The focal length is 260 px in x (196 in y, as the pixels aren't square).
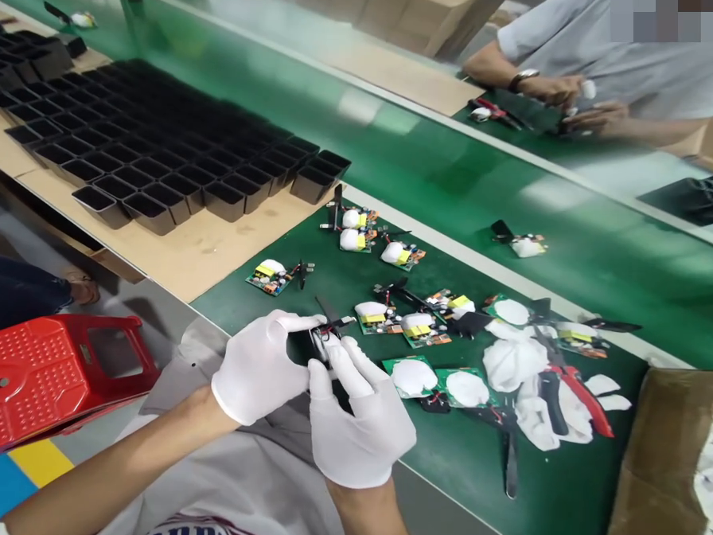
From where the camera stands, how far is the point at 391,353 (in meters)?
0.375

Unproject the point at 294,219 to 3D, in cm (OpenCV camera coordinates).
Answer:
(-9.5, -10.1, 41.0)

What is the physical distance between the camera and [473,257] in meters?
0.515

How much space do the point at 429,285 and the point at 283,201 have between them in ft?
0.919

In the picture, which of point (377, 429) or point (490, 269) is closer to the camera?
point (377, 429)

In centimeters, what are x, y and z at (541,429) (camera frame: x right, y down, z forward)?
(19.8, 24.9, 40.5)

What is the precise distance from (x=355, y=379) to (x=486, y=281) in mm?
354

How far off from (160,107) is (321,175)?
31.1cm

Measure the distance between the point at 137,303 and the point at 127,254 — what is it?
2.650 feet

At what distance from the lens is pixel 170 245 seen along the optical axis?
306 millimetres

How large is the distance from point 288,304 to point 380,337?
0.429 feet

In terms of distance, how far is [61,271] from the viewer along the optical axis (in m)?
0.718

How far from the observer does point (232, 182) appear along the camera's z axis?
33.5 cm

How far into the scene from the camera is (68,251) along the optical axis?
0.761 metres

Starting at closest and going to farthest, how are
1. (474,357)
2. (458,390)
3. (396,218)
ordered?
(458,390), (474,357), (396,218)

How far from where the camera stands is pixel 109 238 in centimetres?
27.4

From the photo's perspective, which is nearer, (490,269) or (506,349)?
(506,349)

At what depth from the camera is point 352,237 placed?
1.360 feet

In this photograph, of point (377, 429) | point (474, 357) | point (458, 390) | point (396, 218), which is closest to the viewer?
point (377, 429)

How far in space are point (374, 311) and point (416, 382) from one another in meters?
0.108

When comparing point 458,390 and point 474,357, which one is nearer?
point 458,390

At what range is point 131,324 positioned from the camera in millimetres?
760

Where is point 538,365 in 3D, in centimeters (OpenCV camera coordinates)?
(21.0, 16.1, 43.3)
